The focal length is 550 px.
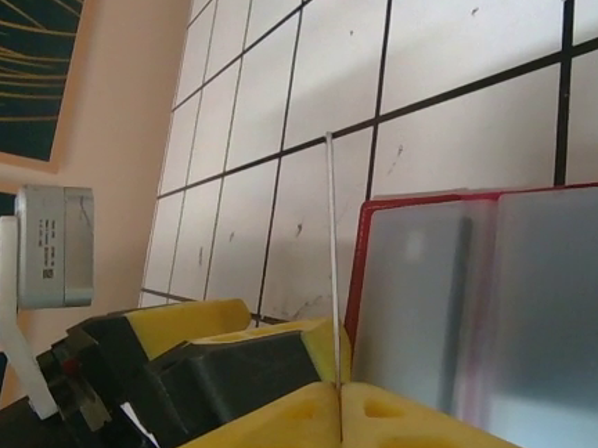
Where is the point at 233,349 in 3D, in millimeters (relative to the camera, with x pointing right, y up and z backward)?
(-20, -38, -169)

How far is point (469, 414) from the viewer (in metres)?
0.166

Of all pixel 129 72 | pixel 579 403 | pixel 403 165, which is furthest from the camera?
pixel 129 72

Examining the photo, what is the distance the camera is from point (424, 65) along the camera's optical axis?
0.227 m

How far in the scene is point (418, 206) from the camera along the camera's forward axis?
0.202m

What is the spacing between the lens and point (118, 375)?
21.8 cm

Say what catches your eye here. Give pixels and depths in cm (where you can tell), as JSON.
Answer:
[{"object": "card", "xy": [334, 230]}, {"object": "table", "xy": [468, 0], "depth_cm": 20.8}]

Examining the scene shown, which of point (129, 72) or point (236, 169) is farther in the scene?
point (129, 72)

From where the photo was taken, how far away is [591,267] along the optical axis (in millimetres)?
138

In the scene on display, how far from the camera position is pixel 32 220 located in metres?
0.184

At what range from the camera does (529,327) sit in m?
0.151

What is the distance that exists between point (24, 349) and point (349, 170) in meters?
0.156

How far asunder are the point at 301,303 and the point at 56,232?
13.3 centimetres

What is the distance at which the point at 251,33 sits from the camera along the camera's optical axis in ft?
1.409

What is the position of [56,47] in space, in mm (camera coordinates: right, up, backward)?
(-280, 204, -640)

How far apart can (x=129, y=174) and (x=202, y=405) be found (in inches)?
21.17

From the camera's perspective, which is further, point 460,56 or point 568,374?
point 460,56

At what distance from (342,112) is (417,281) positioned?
0.119m
